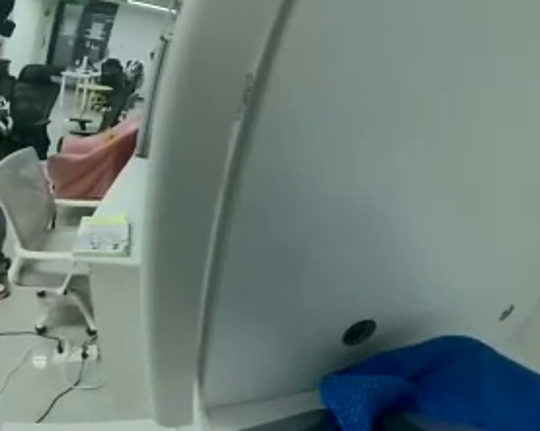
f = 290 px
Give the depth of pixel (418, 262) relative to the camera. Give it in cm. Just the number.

10.1

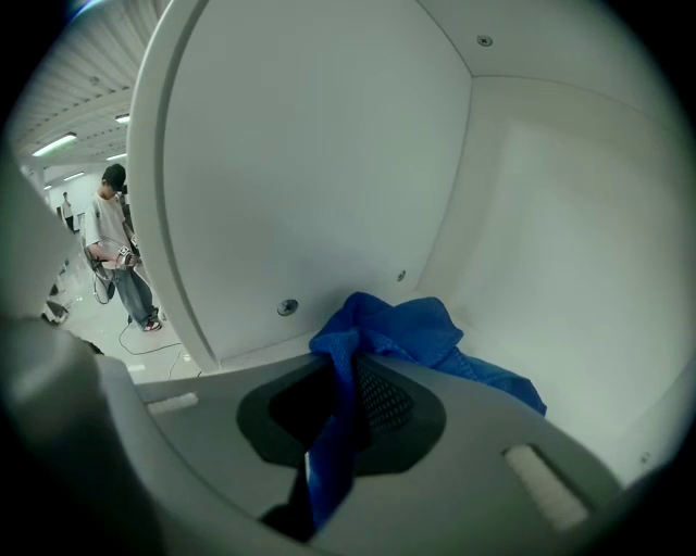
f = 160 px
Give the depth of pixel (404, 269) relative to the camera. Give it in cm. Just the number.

17.9

